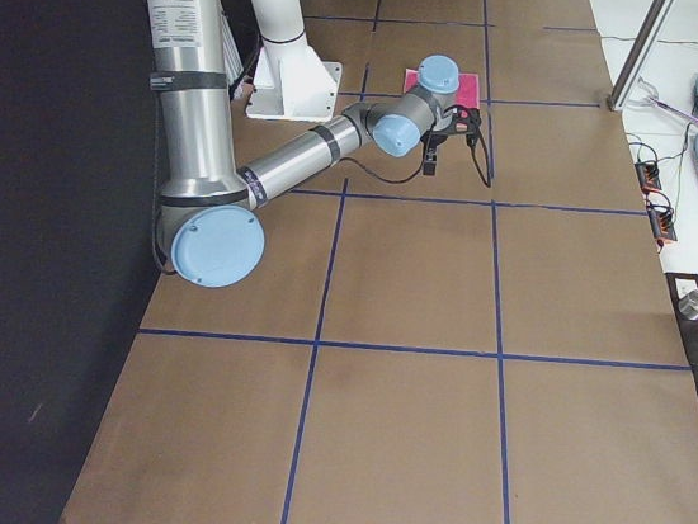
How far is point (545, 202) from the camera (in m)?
1.248
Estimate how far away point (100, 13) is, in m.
0.930
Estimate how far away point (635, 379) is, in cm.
97.9
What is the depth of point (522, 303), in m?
1.076
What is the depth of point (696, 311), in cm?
107.6
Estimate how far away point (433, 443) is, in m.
0.909
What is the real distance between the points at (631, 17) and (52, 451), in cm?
227.9
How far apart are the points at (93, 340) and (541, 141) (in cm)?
123.9
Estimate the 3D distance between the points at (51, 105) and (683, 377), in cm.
132.5
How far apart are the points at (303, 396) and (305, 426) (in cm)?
5.8
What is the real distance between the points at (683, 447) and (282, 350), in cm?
82.7
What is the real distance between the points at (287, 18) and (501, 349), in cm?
97.4
